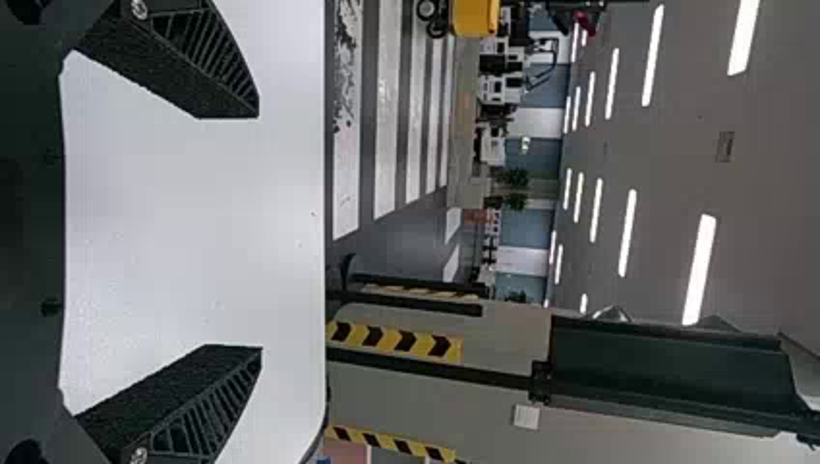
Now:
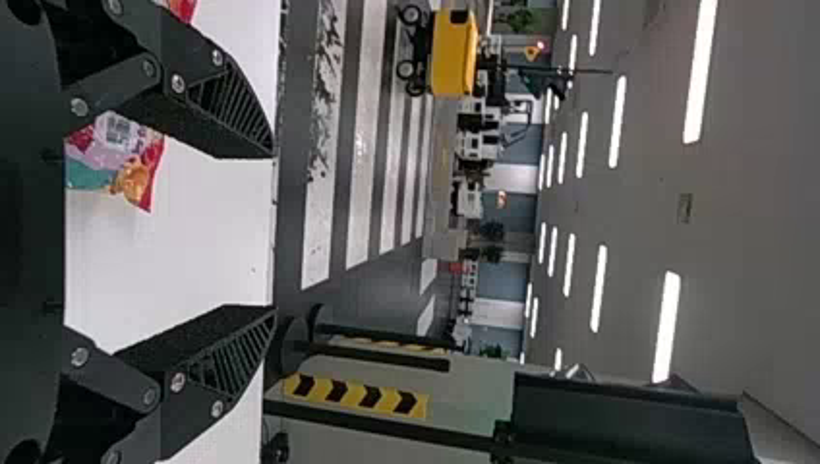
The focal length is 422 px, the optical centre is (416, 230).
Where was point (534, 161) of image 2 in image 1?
[560, 103]
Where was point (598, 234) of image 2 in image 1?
[628, 178]
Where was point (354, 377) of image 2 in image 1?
[389, 323]
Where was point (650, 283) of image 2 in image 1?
[684, 226]
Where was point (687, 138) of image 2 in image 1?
[732, 69]
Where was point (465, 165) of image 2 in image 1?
[487, 110]
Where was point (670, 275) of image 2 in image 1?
[705, 218]
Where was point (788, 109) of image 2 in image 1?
out of view
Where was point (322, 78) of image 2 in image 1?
[342, 21]
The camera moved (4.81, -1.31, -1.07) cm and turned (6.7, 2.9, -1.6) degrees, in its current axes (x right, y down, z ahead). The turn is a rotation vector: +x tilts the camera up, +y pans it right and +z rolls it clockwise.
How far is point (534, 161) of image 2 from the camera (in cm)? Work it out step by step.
Match in image 1: (560, 103)
Lens distortion: small
Corrected for the turn = (560, 103) rotated by (-6.7, -2.9, 1.6) degrees = (536, 160)
Shift in x = 536 - 534 = 2 px, too small to triangulate
Depth ≈ 1254.7 cm
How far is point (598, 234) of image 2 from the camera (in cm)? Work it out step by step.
Match in image 1: (628, 178)
Lens distortion: small
Corrected for the turn = (628, 178) rotated by (-6.7, -2.9, 1.6) degrees = (601, 234)
Shift in x = 601 - 598 = 3 px, too small to triangulate
Depth ≈ 635.7 cm
